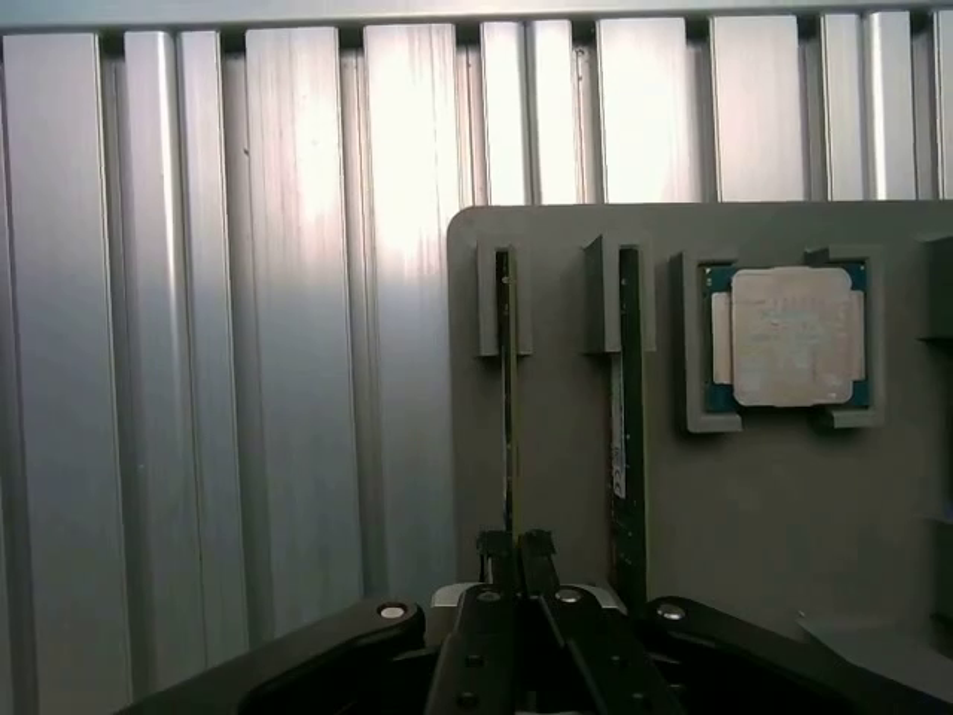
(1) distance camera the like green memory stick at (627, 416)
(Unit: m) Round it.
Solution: 0.17
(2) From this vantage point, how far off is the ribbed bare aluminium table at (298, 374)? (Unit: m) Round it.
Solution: 0.20
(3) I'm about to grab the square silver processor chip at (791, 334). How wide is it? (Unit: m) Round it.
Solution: 0.04
